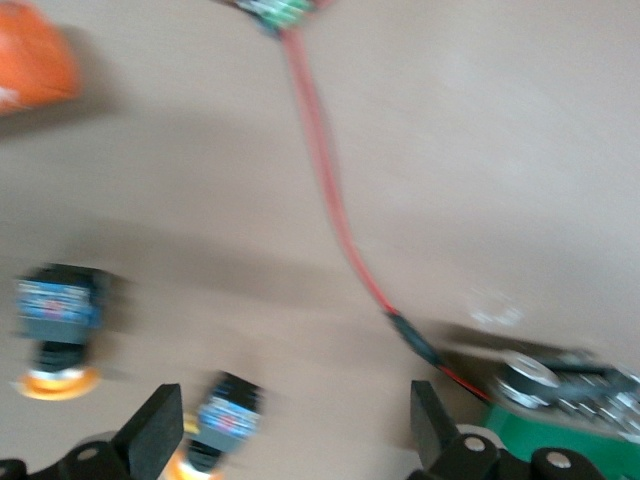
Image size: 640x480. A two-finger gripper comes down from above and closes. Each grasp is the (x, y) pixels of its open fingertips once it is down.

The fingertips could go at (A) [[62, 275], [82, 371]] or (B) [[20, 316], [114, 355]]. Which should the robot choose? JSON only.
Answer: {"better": "B", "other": "too_narrow"}

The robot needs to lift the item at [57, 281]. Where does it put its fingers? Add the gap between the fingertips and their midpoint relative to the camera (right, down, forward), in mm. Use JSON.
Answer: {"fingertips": [[15, 323], [128, 328]], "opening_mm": 72, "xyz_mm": [-166, 54, 255]}

